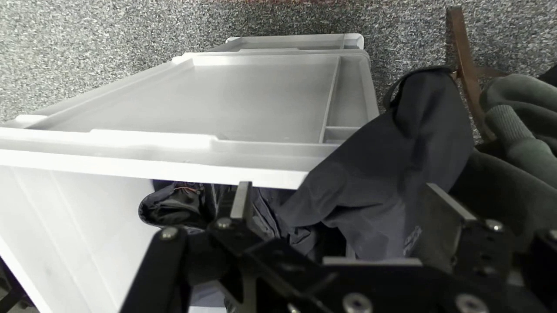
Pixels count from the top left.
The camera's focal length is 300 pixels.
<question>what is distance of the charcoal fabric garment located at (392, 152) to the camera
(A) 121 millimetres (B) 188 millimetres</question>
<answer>B</answer>
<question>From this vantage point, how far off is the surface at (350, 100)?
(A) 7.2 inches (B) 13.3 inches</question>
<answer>B</answer>
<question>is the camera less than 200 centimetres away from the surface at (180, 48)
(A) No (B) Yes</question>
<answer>B</answer>
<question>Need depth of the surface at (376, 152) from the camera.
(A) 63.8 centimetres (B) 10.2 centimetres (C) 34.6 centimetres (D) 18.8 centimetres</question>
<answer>D</answer>
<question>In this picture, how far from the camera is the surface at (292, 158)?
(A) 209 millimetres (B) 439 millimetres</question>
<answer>A</answer>
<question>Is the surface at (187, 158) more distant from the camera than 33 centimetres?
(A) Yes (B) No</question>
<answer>B</answer>
